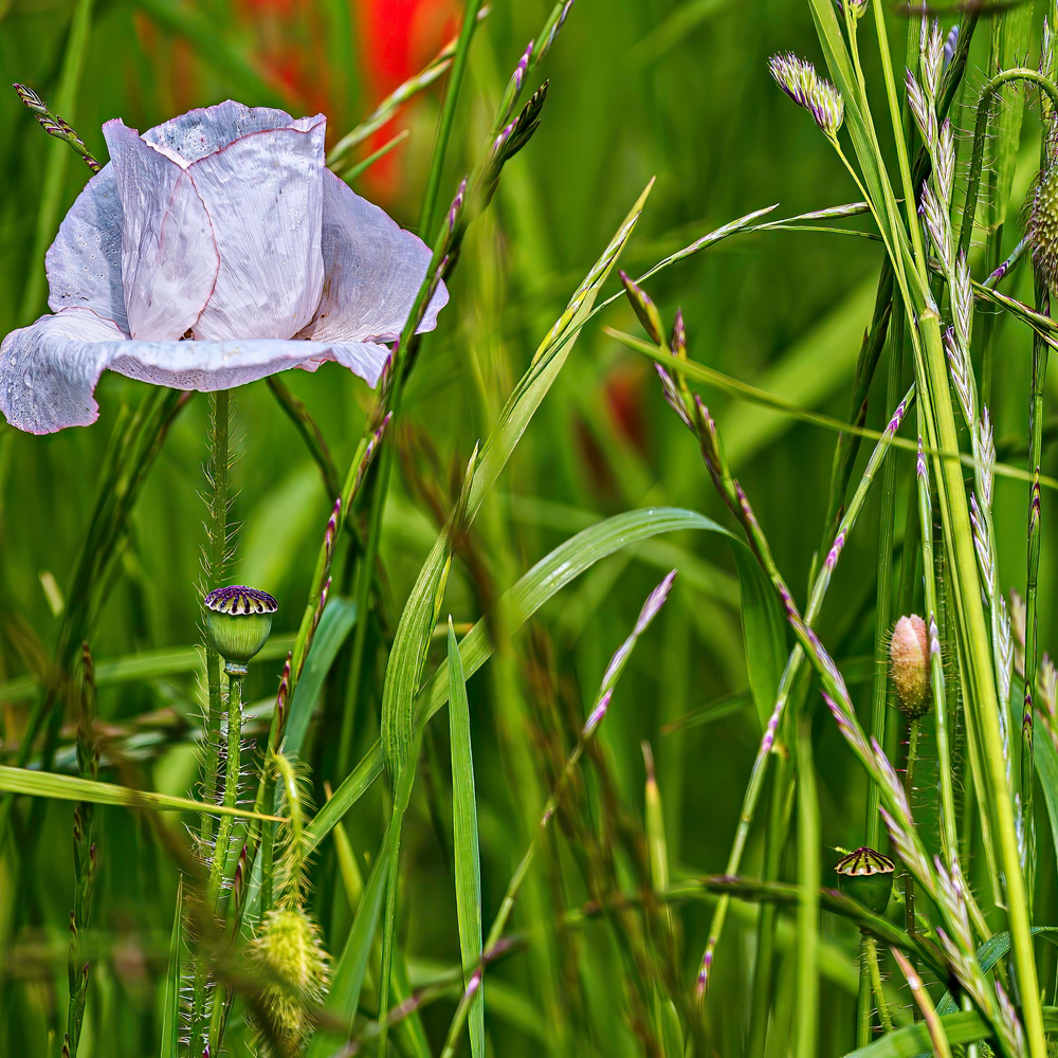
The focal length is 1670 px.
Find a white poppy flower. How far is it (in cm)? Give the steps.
Position in the image: (211, 268)
Edges: (5, 340), (386, 216)
Span in the image = sqrt((386 - 5)^2 + (340 - 216)^2) = 401 px
Physical span: about 5.9 cm
Depth = focal length * physical span / span in the image = 1670 * 5.9 / 401 = 24.6 cm
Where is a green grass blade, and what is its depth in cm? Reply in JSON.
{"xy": [14, 784], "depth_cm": 22.7}
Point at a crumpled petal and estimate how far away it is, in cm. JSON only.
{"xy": [94, 346], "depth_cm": 22.8}
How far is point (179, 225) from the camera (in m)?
0.24
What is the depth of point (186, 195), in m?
0.24
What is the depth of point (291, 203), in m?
0.24
